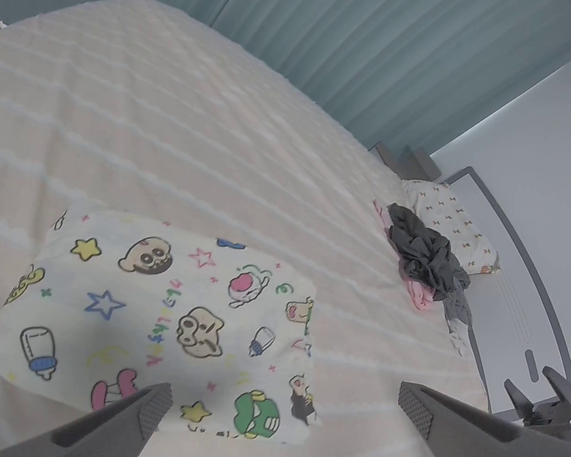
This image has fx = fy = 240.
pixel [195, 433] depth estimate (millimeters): 158
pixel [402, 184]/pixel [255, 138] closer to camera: pixel [255, 138]
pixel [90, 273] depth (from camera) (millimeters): 150
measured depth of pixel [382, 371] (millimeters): 378
